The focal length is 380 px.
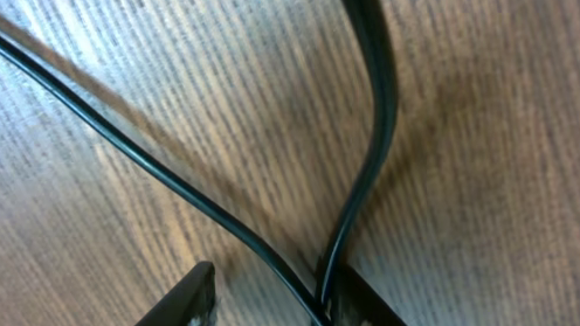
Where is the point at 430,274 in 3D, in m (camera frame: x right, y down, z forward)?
(0.037, 0.029, 0.101)

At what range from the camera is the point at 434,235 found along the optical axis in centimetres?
9.7

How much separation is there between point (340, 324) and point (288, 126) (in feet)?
0.15

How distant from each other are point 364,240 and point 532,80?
2.10 inches

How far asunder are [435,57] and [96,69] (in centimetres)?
8.1

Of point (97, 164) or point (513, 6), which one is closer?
point (513, 6)

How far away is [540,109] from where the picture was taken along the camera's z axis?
85 mm

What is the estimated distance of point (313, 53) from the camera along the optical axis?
86mm

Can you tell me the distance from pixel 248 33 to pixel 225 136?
0.084 feet

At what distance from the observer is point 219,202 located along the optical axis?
0.10 m

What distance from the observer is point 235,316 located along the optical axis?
112 mm

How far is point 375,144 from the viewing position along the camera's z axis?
0.297 feet

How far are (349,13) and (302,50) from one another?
1.3cm

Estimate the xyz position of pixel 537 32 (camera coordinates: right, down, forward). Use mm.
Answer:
(52, -28, 80)

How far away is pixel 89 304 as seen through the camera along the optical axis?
0.12 metres

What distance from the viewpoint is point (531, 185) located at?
0.09 meters

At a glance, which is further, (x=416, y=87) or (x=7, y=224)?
(x=7, y=224)

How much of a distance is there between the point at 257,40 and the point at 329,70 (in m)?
0.02

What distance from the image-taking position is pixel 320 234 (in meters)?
0.10

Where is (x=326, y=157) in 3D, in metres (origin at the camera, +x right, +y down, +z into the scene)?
(0.009, -0.002, 0.094)

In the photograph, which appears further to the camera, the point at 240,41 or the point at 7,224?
the point at 7,224
